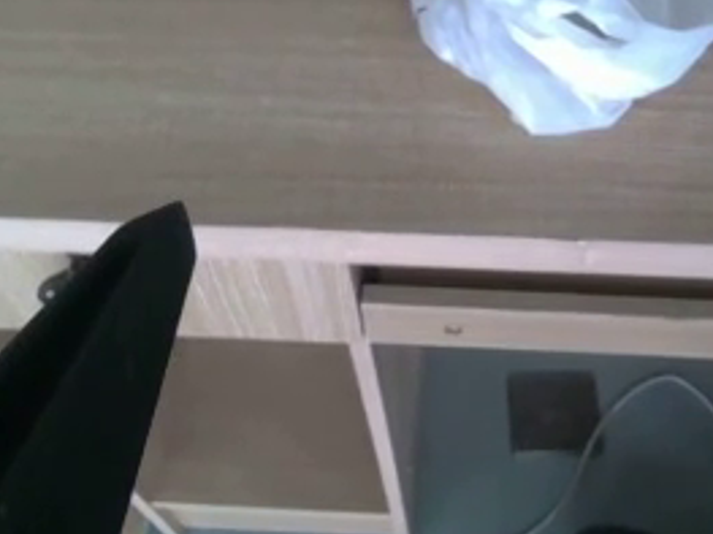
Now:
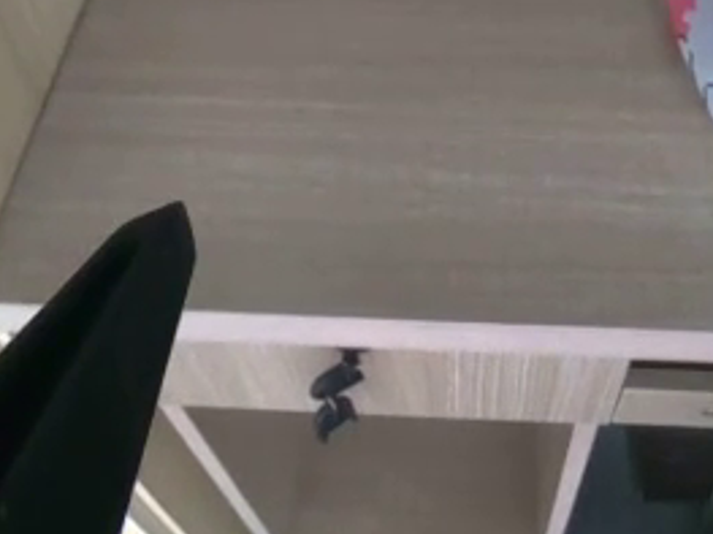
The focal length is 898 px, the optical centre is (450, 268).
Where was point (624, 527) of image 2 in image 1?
[498, 482]
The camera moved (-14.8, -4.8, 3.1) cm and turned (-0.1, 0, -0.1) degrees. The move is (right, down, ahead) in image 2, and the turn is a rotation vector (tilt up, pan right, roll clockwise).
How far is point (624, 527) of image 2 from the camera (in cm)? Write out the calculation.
Same point in image 1: (498, 482)
Lens distortion: small
With the camera's turn undone = (498, 482) rotated by (0.1, 0, 0.1) degrees = (498, 480)
Parallax in x = 498 - 624 = -126 px
Pixels from centre = 498 - 450 = 48 px
Depth = (focal length × move right - pixels from centre × move ahead) / parallax = (898 × (-14.8) - 48 × 3.1) / (-126) = (-13290.4 - 148.8) / (-126) = -13439.2 / (-126) = 106.7 cm
